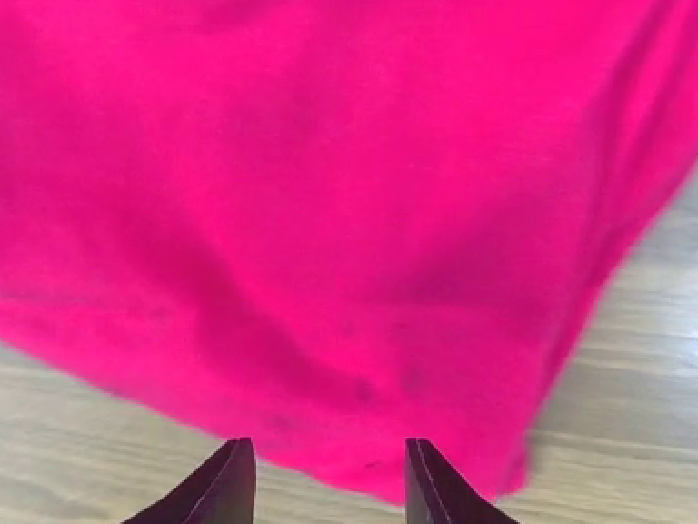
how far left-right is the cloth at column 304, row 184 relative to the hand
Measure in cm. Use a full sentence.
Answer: The arm's lateral step to align the jaws with the cloth is 0.7 cm left.
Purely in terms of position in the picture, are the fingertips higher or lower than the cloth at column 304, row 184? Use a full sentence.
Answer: The fingertips are lower in the picture.
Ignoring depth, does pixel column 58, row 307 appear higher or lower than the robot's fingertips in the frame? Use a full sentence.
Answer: Pixel column 58, row 307 is higher in the frame.
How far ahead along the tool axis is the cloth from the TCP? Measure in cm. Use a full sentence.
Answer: The cloth lies ahead of the gripper tips, along the gripper axis, by 7.2 cm.
